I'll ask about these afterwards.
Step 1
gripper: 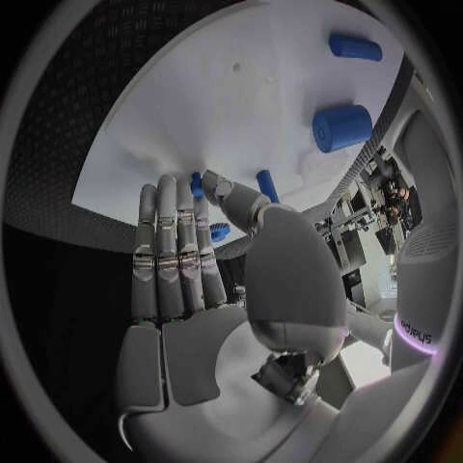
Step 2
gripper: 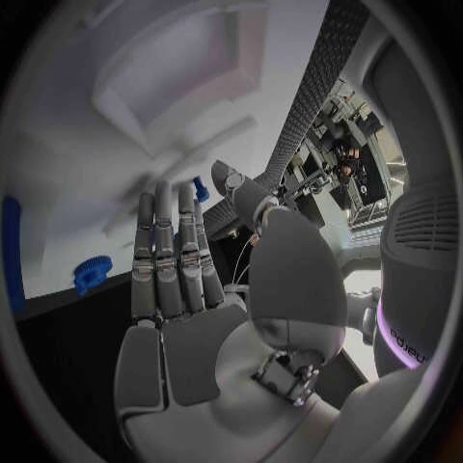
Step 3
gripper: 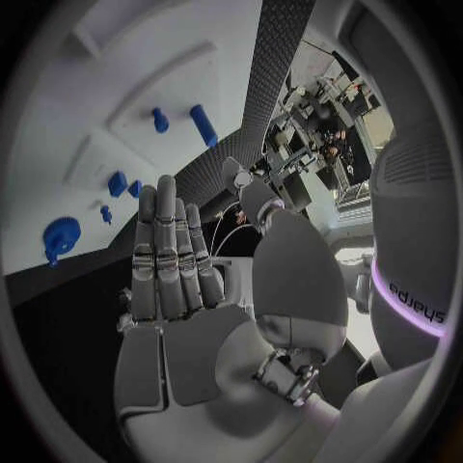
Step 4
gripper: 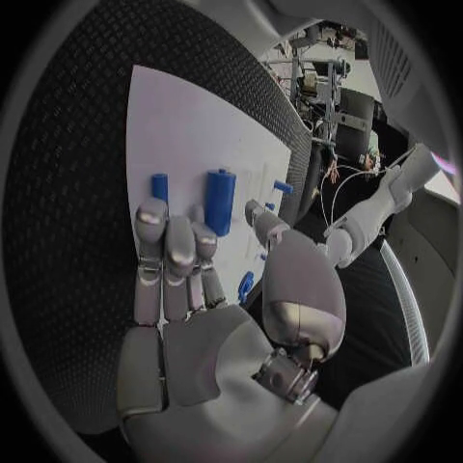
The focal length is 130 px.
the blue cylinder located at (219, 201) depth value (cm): 13.6
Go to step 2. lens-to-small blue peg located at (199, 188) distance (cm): 12.3
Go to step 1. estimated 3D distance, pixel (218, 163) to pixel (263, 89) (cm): 6.8
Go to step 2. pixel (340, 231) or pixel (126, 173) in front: pixel (126, 173)
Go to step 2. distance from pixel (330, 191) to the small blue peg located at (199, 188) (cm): 326.3
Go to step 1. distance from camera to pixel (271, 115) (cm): 8.7
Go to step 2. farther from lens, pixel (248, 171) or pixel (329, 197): pixel (329, 197)
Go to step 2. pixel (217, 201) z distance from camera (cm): 25.6
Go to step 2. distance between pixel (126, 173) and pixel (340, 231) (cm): 388.1
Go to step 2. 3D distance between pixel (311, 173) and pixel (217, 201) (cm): 143.3
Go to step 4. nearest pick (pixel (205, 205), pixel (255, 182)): pixel (205, 205)
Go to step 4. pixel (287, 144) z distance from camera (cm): 29.9
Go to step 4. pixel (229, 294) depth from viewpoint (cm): 30.3
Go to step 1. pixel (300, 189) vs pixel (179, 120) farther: pixel (300, 189)
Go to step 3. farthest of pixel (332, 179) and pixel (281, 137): pixel (332, 179)
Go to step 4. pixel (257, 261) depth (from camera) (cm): 38.6
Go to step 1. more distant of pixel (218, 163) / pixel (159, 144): pixel (218, 163)
